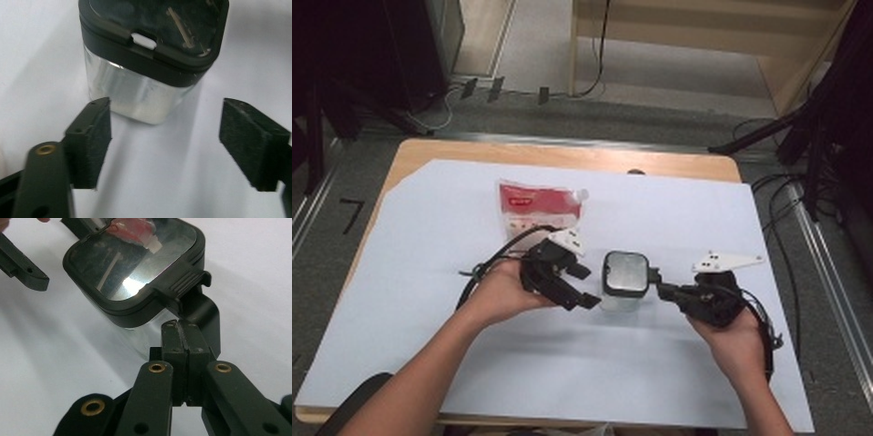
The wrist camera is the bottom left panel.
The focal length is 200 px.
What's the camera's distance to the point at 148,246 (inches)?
4.8 in.
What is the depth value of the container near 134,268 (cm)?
11.7 cm.
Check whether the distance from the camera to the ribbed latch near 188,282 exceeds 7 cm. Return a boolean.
True
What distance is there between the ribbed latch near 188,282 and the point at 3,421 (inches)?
7.9 in.
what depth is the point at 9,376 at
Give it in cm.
20.7 cm.
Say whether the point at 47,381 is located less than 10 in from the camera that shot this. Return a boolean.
True
